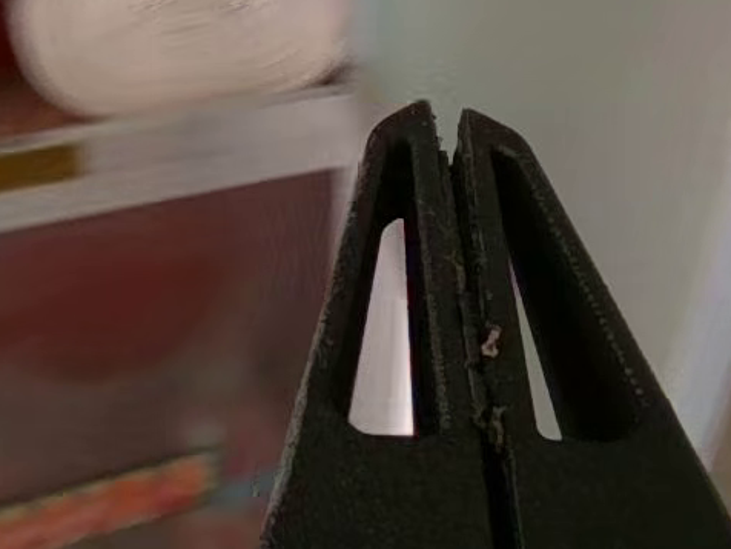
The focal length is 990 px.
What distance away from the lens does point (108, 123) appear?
79.5 cm

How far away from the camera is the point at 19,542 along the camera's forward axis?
102.5 centimetres

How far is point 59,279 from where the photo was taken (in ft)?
2.80

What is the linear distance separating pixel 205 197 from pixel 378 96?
17.9 centimetres

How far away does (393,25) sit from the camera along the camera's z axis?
0.75 meters

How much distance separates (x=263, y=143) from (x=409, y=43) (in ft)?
0.58

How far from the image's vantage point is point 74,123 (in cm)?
79.4

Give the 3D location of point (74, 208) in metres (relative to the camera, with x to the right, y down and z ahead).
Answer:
(-0.239, -0.056, 0.817)

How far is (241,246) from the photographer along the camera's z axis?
35.87 inches

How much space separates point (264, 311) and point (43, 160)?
0.28 metres

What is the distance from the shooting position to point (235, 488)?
1108 millimetres

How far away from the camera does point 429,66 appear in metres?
0.71

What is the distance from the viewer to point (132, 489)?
3.428 ft

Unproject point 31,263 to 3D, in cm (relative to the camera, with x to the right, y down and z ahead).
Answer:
(-27.9, -1.1, 83.3)

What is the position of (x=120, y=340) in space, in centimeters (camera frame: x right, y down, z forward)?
(-22.4, 5.8, 92.1)
